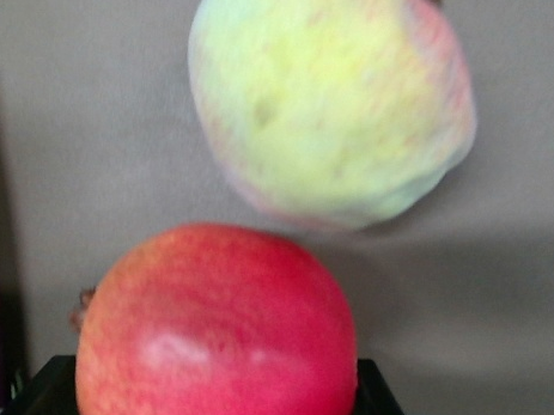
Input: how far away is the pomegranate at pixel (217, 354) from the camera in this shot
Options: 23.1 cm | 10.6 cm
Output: 10.6 cm
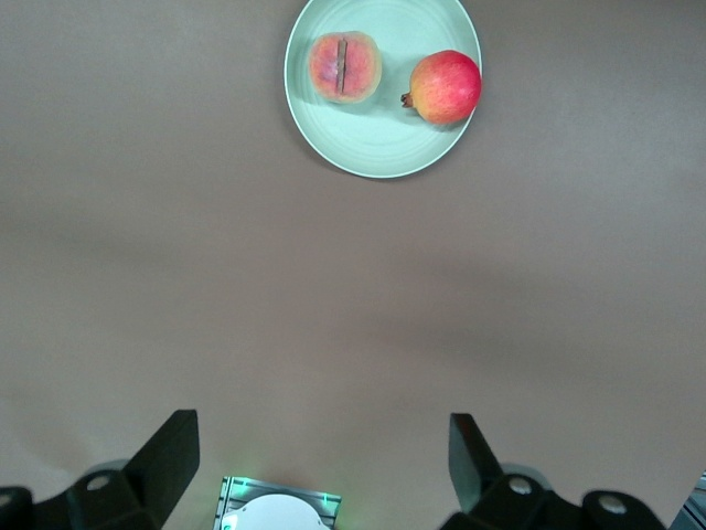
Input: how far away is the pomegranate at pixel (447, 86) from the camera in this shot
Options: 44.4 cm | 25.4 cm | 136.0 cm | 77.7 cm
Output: 44.4 cm
